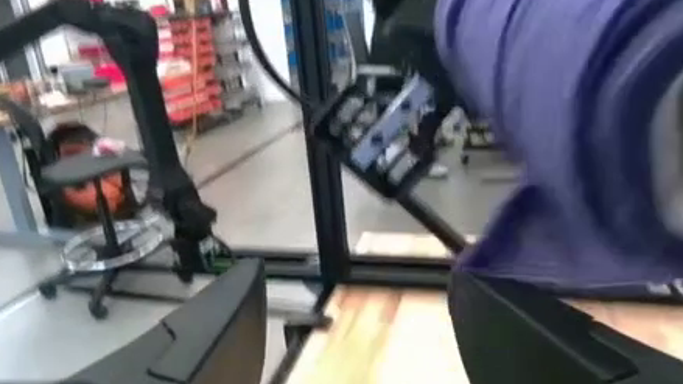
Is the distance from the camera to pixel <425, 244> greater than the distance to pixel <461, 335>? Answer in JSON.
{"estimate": true}
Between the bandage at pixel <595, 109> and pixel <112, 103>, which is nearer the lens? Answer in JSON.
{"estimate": "bandage at pixel <595, 109>"}
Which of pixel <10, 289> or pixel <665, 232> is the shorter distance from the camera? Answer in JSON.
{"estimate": "pixel <665, 232>"}
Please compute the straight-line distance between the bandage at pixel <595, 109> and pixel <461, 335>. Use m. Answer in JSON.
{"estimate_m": 0.05}
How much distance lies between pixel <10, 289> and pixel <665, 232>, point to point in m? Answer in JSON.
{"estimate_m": 2.75}
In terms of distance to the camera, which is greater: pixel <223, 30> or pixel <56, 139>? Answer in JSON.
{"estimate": "pixel <223, 30>"}
